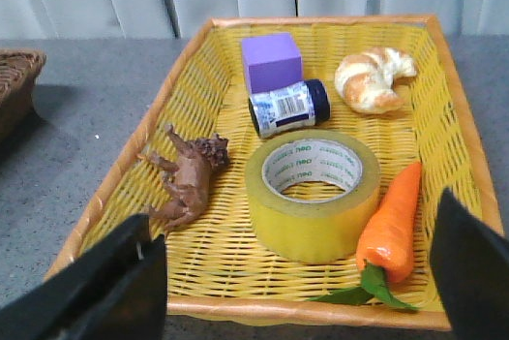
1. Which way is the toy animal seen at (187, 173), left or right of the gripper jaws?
left
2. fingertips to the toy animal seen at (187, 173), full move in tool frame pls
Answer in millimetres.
91 left; 125 down; 274 forward
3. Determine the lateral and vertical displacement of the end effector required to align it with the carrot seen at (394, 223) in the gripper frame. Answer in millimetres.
75 right; 126 down
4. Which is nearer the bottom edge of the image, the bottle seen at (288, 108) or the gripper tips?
the gripper tips
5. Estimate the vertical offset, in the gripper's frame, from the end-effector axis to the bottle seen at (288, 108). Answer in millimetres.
93 down
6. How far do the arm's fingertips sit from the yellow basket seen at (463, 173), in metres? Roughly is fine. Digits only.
0.29
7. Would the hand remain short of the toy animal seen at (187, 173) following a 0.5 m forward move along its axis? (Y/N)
N
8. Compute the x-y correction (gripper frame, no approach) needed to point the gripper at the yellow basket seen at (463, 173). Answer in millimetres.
133 right; 103 down
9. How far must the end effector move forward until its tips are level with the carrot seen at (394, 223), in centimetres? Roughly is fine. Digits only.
20
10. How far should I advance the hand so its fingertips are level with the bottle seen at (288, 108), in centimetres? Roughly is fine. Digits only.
35
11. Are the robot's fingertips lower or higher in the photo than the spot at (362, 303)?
higher
